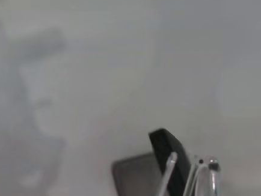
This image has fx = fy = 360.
1. what is distance between the case at (138, 192) and the surface at (35, 154)
12.4 cm.
2. Is the surface at (189, 103) more than 90 cm from where the picture was taken?
No.
3. distance from camera to the case at (138, 192)?
38.4 cm.
4. Give the depth of the surface at (139, 127) relative to the camera.
42.8 cm.
5. How far does the camera sit from the surface at (165, 86)?
45.8 cm.
6. How far is the surface at (197, 144) from where the picture was taken?
41.8 cm.
